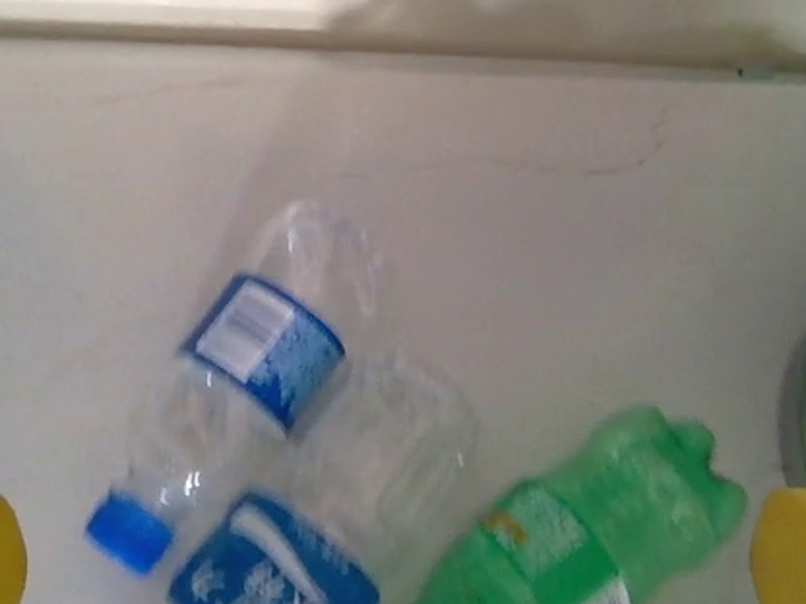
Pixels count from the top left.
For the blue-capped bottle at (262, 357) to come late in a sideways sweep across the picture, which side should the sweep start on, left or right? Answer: right
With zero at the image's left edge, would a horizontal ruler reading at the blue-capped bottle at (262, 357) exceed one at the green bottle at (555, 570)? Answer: no
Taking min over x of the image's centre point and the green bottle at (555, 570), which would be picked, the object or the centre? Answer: the centre
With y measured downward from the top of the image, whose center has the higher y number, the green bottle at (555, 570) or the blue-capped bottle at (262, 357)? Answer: the green bottle
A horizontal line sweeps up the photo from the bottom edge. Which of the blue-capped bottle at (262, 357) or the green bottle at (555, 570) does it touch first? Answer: the green bottle
